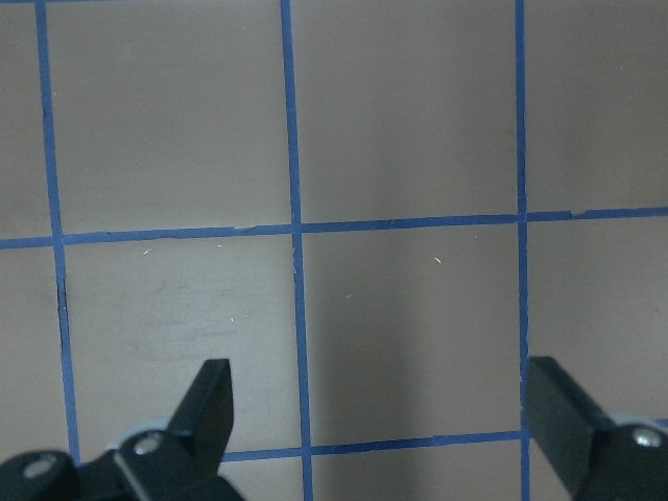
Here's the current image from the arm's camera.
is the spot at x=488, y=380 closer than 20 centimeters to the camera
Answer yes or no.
no

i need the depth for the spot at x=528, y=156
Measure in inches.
Around 20 inches.

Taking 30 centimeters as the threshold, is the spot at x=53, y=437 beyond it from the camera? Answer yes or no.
yes

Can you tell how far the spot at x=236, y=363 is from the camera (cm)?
51 centimeters.

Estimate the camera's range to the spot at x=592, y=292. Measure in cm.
I'd say 53 centimeters.

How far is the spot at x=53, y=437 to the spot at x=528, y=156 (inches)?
I get 23 inches.

